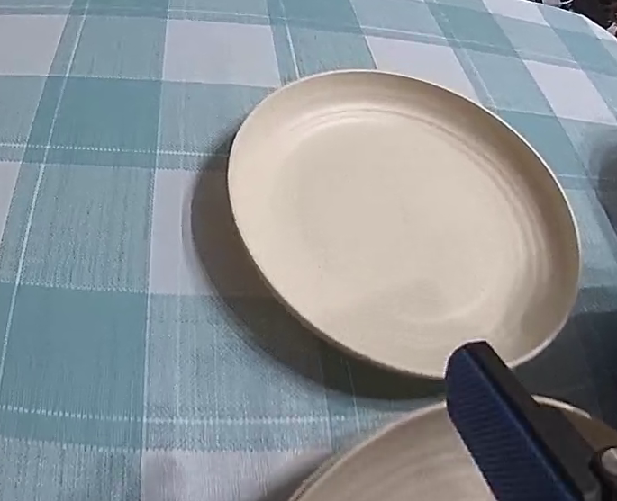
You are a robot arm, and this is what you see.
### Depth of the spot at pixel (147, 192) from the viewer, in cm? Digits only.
30.8

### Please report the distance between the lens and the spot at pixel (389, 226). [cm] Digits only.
33.3

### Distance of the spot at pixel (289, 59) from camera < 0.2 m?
No

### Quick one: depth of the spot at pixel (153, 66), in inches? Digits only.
14.8

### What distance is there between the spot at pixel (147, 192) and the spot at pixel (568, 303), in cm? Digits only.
25.7

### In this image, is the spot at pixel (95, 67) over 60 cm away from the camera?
No

